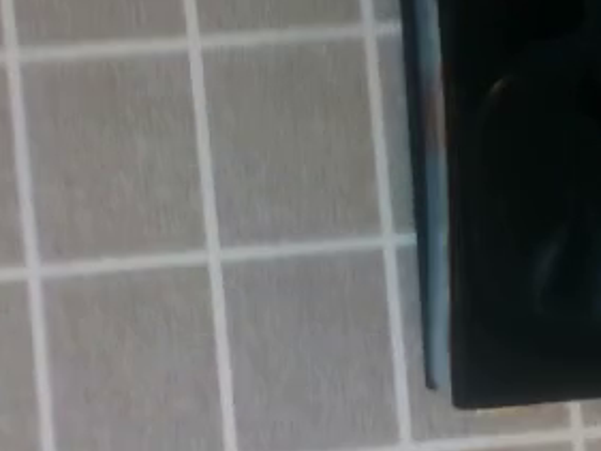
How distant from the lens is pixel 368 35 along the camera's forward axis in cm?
28.8

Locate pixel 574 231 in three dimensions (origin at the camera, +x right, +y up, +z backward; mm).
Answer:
(55, -1, -254)

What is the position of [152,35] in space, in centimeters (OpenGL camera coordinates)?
(-3.2, 4.2, -28.8)

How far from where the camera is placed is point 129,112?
0.288 meters

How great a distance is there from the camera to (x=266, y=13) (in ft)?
0.945

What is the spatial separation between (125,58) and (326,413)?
91 millimetres

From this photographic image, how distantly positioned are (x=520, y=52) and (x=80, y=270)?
108 millimetres

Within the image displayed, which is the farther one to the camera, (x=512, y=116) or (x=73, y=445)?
(x=73, y=445)

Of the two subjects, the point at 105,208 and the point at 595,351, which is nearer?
the point at 595,351

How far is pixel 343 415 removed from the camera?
290 mm

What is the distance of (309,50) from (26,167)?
0.220ft

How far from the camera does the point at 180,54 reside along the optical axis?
28.8cm

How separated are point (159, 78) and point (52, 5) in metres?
0.028

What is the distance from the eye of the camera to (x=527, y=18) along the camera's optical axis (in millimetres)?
258

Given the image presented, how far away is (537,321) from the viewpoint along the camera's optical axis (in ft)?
0.831

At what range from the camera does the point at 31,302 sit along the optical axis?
0.289 m

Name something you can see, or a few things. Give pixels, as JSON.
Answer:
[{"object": "glasses", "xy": [587, 30]}]
